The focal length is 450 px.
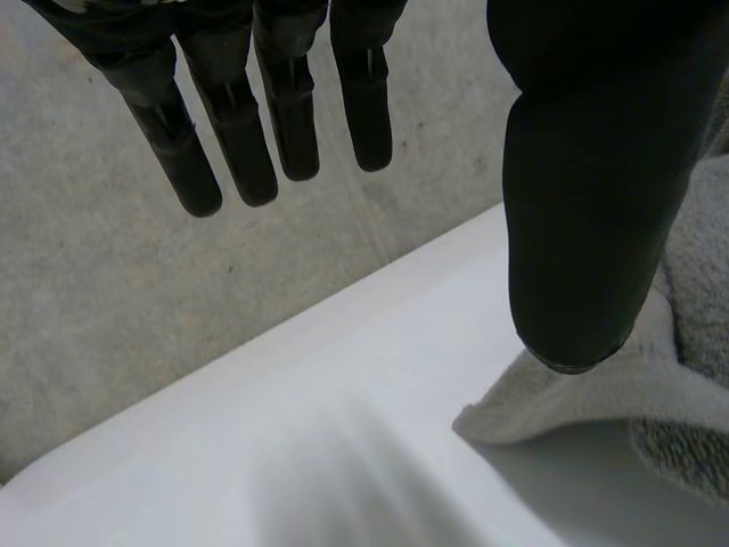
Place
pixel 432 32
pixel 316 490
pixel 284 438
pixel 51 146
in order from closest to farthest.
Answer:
pixel 316 490
pixel 284 438
pixel 51 146
pixel 432 32

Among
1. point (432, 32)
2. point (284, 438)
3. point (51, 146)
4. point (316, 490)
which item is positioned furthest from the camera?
point (432, 32)

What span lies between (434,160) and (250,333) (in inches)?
14.89

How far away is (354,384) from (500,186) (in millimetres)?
485

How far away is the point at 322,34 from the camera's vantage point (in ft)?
1.988

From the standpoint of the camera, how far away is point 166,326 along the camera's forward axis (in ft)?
1.929

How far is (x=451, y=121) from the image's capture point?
69.1 cm

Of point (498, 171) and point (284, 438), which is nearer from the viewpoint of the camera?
point (284, 438)

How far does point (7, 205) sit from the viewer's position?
20.12 inches

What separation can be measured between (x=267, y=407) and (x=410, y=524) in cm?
21.2

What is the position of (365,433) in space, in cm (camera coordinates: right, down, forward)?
(0.0, 11.0, 31.4)

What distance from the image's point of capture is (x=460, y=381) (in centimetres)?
32.7

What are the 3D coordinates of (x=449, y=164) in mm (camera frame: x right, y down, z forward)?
(131, -176, 699)

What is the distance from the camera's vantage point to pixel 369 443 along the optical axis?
30.3 centimetres

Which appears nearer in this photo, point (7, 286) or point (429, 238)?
point (7, 286)

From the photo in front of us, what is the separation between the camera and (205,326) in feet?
1.985

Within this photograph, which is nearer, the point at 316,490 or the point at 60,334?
the point at 316,490

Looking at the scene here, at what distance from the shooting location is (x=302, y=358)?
0.483 meters

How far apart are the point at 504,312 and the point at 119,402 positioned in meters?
0.499

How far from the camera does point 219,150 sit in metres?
0.576

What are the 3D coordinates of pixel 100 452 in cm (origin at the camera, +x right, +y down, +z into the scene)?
(-28.8, 19.1, 48.2)

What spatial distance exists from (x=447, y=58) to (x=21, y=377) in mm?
720

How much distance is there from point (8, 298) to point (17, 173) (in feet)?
0.479
